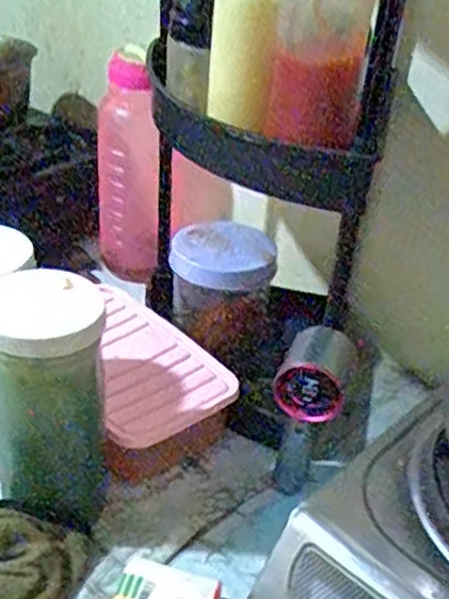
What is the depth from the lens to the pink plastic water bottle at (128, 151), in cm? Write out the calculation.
Edge pixels: (128, 47), (128, 281)
Actual size across the view ≈ 28.6 cm
Size in pixels = 281 − 47 = 234 px
Focal length ≈ 720 px
Distance = focal length × actual size / size in pixels = 720 × 28.6 / 234 = 88.0 cm
